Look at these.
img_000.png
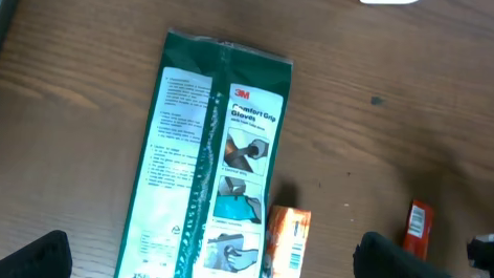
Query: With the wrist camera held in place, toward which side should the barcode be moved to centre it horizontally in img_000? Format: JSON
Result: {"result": "left"}
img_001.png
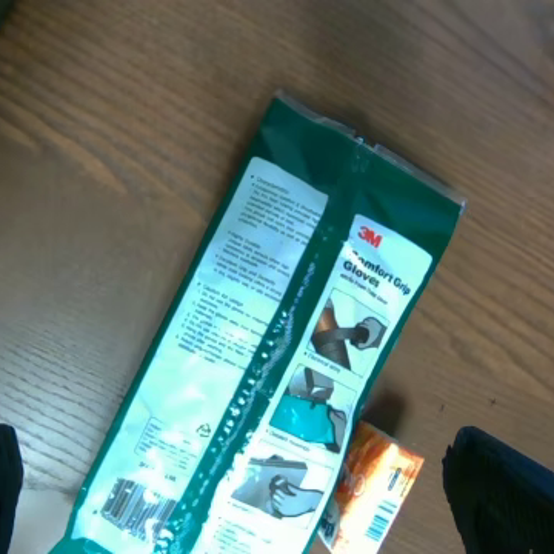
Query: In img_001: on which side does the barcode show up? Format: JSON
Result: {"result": "left"}
